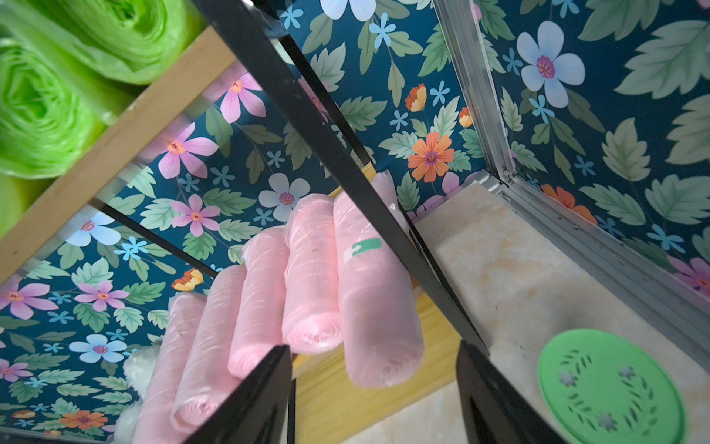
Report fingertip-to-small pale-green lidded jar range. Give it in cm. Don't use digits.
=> seventeen centimetres
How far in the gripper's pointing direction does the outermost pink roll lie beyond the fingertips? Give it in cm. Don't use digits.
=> four centimetres
